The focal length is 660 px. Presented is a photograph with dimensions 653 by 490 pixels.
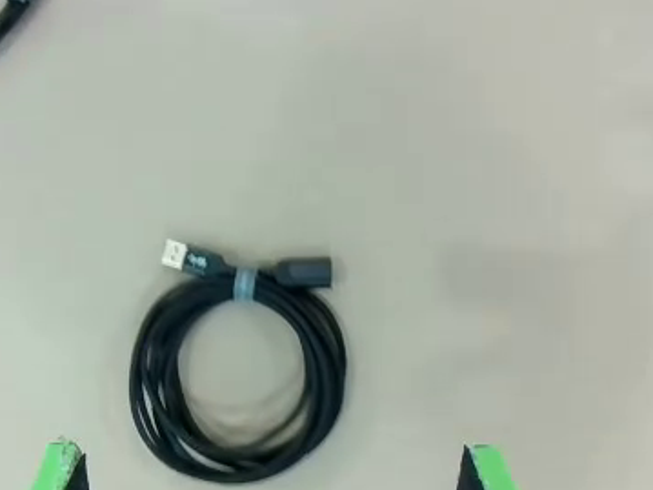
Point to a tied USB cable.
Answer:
[241, 377]

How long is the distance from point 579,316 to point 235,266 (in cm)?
20.9

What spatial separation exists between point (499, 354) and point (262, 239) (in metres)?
0.16

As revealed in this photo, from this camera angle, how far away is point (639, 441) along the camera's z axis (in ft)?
1.27

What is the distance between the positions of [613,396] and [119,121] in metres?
0.35

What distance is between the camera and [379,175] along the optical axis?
1.244 feet

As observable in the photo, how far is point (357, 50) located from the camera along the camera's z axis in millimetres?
377

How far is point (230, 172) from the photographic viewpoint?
1.237 ft

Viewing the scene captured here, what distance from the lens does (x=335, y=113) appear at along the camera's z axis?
377mm

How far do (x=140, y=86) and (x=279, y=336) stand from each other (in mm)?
168

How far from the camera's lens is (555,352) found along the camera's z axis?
0.39 m

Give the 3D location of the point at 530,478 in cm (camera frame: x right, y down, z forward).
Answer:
(13.1, 14.3, 38.6)

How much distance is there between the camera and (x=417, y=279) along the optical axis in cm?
38.1

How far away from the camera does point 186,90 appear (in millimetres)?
375

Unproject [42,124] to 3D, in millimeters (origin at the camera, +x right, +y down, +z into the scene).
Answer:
(-171, -76, 373)
